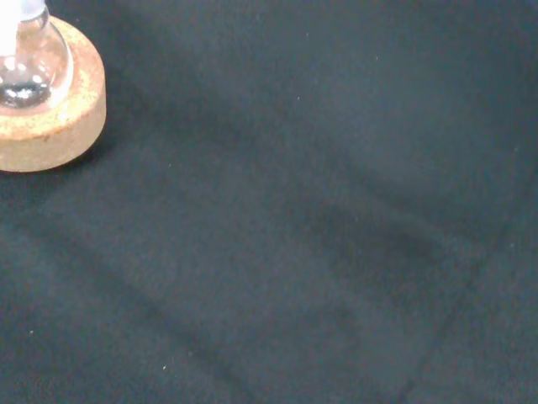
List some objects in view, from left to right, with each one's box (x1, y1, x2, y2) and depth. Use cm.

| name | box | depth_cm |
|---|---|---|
| round cork stand | [0, 18, 106, 173] | 23.5 |
| clear glass flask | [0, 0, 73, 115] | 22.4 |

